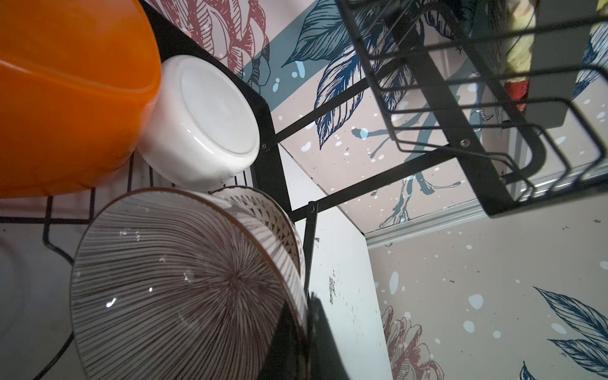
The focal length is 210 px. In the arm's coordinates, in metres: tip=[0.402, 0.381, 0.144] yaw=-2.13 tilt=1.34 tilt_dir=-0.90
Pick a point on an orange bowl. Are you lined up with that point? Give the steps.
Orange bowl: pixel (66, 98)
Spot straight below the gripper: (199, 327)
Error right in the image ≈ -0.102 m
Error up in the image ≈ 0.058 m
Image right, in the arm's axes = (cos(yaw), sin(yaw)) = (cos(-2.13), sin(-2.13)) = (-0.531, -0.848)
Image up, in the arm's axes = (-sin(yaw), cos(yaw)) = (0.848, -0.531)
Move = error right · image right + error up · image up = -0.102 · (-0.531, -0.848) + 0.058 · (0.848, -0.531) = (0.103, 0.056) m
Goal = tip + move = (0.402, 0.381) + (0.103, 0.056) = (0.505, 0.437) m
Length of the move = √(0.103² + 0.056²) = 0.117 m
Lined up (within 0.02 m)? 0.117 ≥ 0.02, so no
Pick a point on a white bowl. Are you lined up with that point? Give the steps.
White bowl: pixel (211, 118)
Spot straight below the gripper: (199, 327)
Error right in the image ≈ -0.045 m (measured parallel to the ground, though from here the point appears right of the landing spot)
Error up in the image ≈ 0.130 m
Image right, in the arm's axes = (cos(yaw), sin(yaw)) = (cos(-2.13), sin(-2.13)) = (-0.531, -0.848)
Image up, in the arm's axes = (-sin(yaw), cos(yaw)) = (0.848, -0.531)
Move = error right · image right + error up · image up = -0.045 · (-0.531, -0.848) + 0.130 · (0.848, -0.531) = (0.134, -0.031) m
Goal = tip + move = (0.402, 0.381) + (0.134, -0.031) = (0.536, 0.350) m
Length of the move = √(0.134² + (-0.031)²) = 0.138 m
Lined up (within 0.02 m)? 0.138 ≥ 0.02, so no
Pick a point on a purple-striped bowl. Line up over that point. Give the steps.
Purple-striped bowl: pixel (171, 289)
Spot straight below the gripper: (199, 327)
Error right in the image ≈ -0.020 m
Error up in the image ≈ 0.016 m
Image right, in the arm's axes = (cos(yaw), sin(yaw)) = (cos(-2.13), sin(-2.13)) = (-0.531, -0.848)
Image up, in the arm's axes = (-sin(yaw), cos(yaw)) = (0.848, -0.531)
Move = error right · image right + error up · image up = -0.020 · (-0.531, -0.848) + 0.016 · (0.848, -0.531) = (0.024, 0.008) m
Goal = tip + move = (0.402, 0.381) + (0.024, 0.008) = (0.426, 0.389) m
Length of the move = √(0.024² + 0.008²) = 0.025 m
Lined up before moving (within 0.02 m)? 0.025 ≥ 0.02, so no
